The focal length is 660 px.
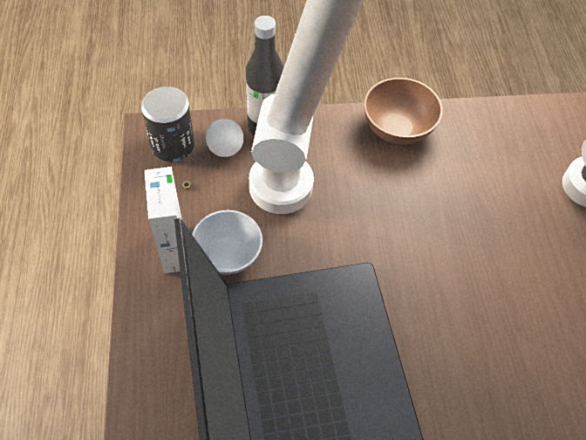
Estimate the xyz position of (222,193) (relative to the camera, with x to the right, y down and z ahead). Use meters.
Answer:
(-0.114, -0.043, 1.068)

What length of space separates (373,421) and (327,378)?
3.22 inches

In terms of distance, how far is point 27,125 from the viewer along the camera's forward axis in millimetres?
2044

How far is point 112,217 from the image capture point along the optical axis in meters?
1.879

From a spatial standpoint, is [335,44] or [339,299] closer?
[335,44]

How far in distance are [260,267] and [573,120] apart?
61.9cm

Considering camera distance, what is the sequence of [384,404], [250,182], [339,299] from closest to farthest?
[384,404], [339,299], [250,182]

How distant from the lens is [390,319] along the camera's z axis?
96.4 centimetres

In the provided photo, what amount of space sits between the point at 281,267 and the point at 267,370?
167 mm

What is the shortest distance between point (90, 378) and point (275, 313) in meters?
0.878

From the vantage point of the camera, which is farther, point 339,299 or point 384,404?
point 339,299

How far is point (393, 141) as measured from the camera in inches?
43.07

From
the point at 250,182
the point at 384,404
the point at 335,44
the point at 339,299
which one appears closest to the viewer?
the point at 335,44

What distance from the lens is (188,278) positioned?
0.759 meters

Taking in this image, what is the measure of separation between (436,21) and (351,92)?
0.466 metres

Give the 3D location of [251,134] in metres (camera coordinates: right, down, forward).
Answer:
(-0.072, -0.148, 1.132)

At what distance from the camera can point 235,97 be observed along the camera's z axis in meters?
2.134

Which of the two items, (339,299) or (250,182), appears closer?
(339,299)

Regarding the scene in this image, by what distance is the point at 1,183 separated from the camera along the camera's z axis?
1.926 m

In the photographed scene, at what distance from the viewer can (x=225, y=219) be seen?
39.83 inches

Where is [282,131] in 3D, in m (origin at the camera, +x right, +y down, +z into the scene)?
(-0.015, -0.122, 0.906)

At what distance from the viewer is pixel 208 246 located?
3.306ft

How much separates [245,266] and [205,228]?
3.88 inches
